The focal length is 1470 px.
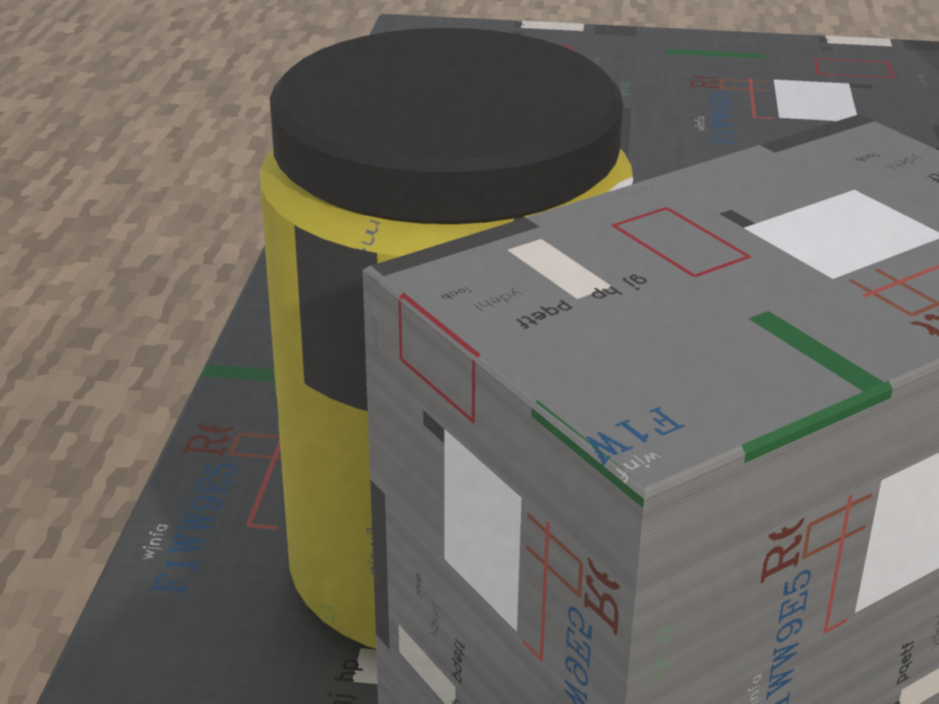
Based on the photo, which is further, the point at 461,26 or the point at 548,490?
the point at 461,26

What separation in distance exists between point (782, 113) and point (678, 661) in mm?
518

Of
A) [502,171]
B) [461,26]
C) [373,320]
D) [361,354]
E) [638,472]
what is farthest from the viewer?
[461,26]

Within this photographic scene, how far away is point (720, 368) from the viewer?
0.589 ft

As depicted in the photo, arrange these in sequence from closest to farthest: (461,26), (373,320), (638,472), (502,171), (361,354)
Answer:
(638,472), (373,320), (502,171), (361,354), (461,26)

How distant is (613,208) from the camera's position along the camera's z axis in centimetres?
21.5

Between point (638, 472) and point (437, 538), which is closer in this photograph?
point (638, 472)

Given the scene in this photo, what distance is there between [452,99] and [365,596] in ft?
0.401

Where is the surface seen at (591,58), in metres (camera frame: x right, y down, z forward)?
(0.060, -0.144, 0.717)

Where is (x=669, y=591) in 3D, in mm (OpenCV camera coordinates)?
(23, 28, 170)

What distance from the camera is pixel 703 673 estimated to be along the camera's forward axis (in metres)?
0.183

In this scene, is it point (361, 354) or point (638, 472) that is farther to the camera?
point (361, 354)

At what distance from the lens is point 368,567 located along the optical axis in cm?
35.2

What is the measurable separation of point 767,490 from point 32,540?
5.930 ft

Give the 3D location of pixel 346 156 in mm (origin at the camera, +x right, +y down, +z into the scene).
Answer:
(-25, -40, 299)

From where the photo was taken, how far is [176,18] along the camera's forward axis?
3.468 meters

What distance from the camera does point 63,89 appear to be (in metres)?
3.100

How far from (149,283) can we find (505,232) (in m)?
2.272

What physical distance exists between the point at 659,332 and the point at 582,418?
22mm

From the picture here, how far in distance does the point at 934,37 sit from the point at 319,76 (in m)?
3.329

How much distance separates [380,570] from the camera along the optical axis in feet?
0.748

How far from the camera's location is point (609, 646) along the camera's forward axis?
0.175 meters

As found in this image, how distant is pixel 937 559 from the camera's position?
20.5cm
